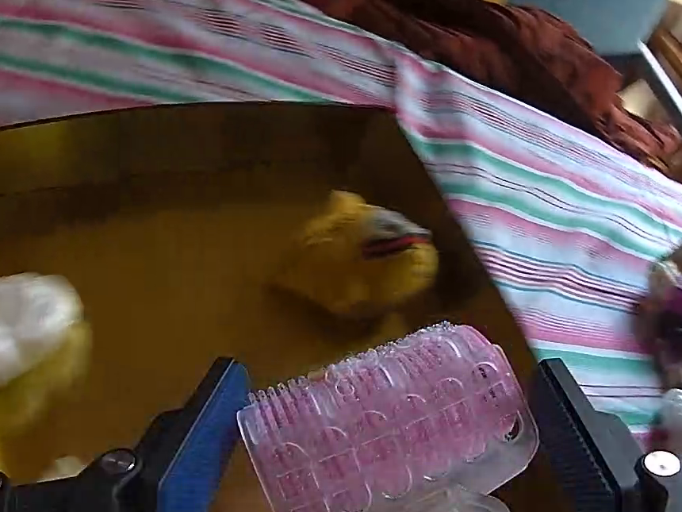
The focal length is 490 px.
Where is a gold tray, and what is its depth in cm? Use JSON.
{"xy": [170, 213], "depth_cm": 25.0}
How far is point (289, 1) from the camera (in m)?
0.46
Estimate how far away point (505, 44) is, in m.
0.56
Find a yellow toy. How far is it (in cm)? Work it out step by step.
Location: (360, 259)
Edges: (302, 231), (421, 292)
Span in the image = √((421 - 302)² + (292 - 231)²) = 134 px
True span ≈ 6.6 cm
Distance from the camera = focal length × true span / span in the image = 490 × 6.6 / 134 = 24.1 cm
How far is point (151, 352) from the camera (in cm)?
20.5
